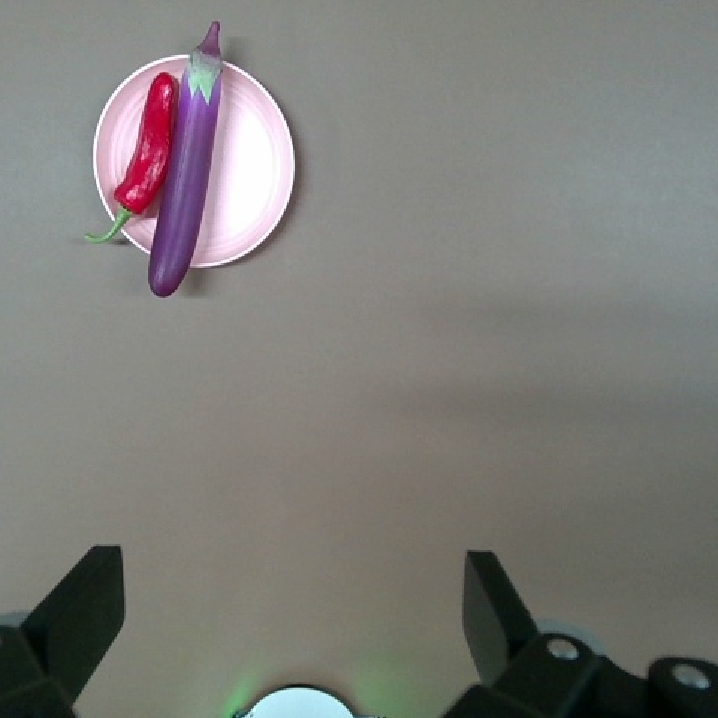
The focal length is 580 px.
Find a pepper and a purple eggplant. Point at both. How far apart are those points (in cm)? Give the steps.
Pepper: at (144, 175), depth ≈ 55.0 cm
Purple eggplant: at (201, 86), depth ≈ 52.0 cm
Difference in the image plane ≈ 9.4 cm
Depth difference = 55.0 − 52.0 = 3.0 cm
Total distance = √(difference in the image plane² + depth difference²) = √(9.4² + 3.0²) = 9.9 cm
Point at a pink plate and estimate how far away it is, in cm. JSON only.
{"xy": [255, 163], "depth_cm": 58.0}
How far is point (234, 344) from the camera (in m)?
0.629
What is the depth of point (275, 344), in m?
0.627
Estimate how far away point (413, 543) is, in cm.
67.3
